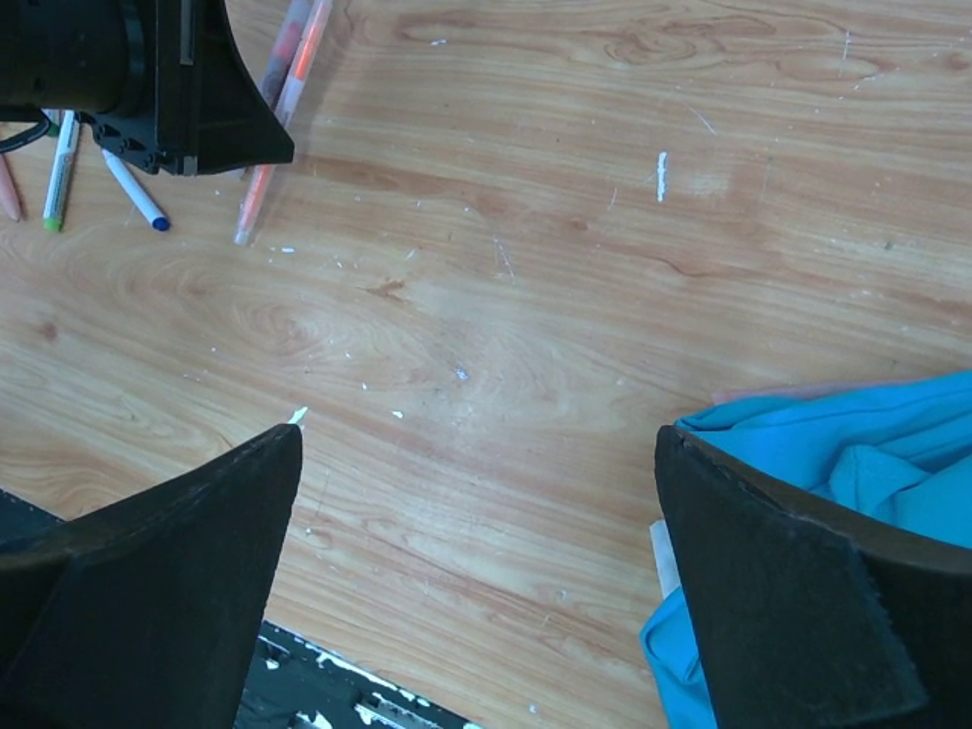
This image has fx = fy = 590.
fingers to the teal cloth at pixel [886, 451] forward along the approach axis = 3.9 centimeters
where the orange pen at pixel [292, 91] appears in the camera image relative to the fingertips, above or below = above
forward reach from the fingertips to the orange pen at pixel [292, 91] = 28.3 centimeters
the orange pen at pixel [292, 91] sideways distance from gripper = 11.2 centimeters left
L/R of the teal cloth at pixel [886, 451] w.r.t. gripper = right
